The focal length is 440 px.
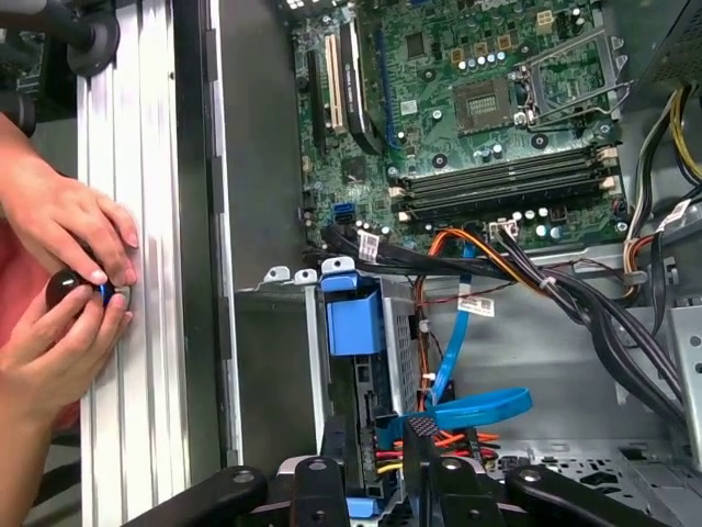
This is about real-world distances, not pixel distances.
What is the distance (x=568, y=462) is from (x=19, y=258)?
702mm

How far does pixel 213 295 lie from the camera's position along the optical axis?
0.732ft

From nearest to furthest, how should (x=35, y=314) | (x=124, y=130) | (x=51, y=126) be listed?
(x=35, y=314)
(x=124, y=130)
(x=51, y=126)

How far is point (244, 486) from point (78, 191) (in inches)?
18.08

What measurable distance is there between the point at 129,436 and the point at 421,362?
340 mm

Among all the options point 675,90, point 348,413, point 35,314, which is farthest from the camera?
point 35,314

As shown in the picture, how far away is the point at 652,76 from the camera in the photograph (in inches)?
10.72

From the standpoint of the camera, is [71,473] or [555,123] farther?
[71,473]

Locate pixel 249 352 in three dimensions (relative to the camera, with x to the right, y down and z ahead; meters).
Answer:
(-0.062, 0.052, 0.270)

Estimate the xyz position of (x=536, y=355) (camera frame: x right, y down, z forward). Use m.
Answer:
(0.143, 0.065, 0.330)

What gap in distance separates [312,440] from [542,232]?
23.4 centimetres

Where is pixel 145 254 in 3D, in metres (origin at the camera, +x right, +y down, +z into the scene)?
(-0.219, -0.017, 0.466)

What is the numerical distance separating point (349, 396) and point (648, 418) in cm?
23.1

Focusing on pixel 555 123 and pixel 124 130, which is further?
pixel 124 130

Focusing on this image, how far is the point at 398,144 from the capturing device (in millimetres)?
363

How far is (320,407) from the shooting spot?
0.712ft

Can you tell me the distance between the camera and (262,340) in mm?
290

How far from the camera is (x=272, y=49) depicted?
1.153 ft

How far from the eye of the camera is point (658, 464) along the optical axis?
11.00 inches

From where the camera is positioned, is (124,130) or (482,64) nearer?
(482,64)

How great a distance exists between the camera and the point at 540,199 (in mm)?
313

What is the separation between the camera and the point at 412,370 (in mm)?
263

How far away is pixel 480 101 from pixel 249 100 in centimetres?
18.1
